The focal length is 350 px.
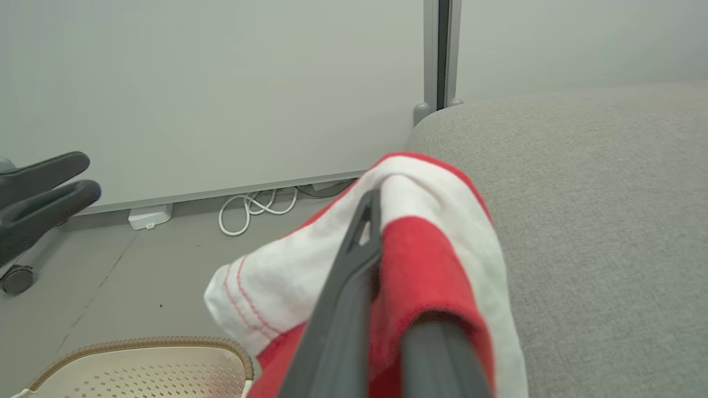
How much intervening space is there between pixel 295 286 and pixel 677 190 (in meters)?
0.322

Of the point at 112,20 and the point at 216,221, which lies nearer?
the point at 112,20

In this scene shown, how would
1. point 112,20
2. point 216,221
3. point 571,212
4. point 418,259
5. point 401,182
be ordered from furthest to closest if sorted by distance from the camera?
1. point 216,221
2. point 112,20
3. point 571,212
4. point 401,182
5. point 418,259

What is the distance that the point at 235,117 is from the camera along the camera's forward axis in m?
0.749

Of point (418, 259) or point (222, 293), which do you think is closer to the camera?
point (418, 259)

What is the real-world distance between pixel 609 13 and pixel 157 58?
0.913m

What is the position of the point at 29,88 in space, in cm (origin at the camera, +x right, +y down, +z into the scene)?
(-63.5, -21.7, 69.0)

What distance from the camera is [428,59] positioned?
27.08 inches

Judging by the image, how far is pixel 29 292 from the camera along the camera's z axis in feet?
2.554

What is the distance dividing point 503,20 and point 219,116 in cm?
62.3

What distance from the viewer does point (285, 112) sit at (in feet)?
2.451

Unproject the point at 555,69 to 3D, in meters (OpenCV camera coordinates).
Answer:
(0.448, -0.288, 0.706)

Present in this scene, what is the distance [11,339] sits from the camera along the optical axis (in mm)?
685

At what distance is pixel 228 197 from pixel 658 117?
91.9 centimetres

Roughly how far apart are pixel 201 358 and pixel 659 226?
1.717 feet

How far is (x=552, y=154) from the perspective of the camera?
0.322m

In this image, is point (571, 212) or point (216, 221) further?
point (216, 221)

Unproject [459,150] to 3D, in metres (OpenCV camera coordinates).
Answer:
(0.120, -0.055, 0.378)

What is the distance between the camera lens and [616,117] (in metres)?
0.356

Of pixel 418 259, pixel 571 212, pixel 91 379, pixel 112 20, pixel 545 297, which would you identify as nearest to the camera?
pixel 418 259

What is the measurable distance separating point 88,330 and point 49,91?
471 millimetres

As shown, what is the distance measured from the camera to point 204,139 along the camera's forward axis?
777 mm

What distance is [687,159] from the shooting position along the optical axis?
0.909 feet
